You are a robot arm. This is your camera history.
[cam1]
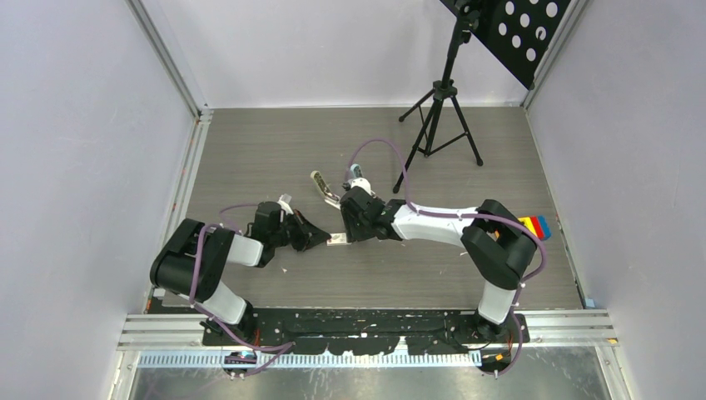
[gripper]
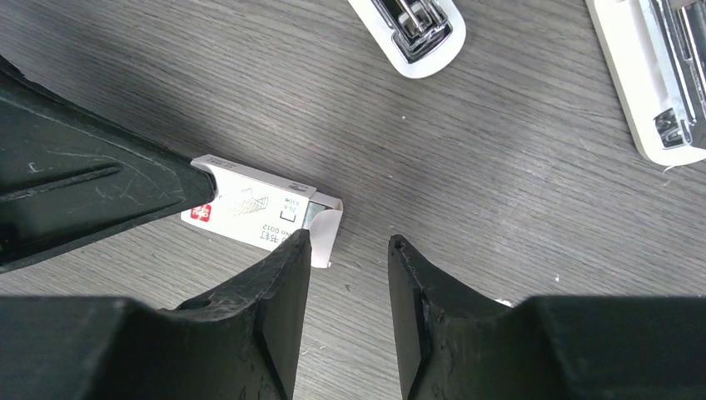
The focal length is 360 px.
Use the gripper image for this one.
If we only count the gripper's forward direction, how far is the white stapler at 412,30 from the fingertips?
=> About 51 mm.
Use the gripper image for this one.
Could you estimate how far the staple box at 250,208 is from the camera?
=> About 158 mm.
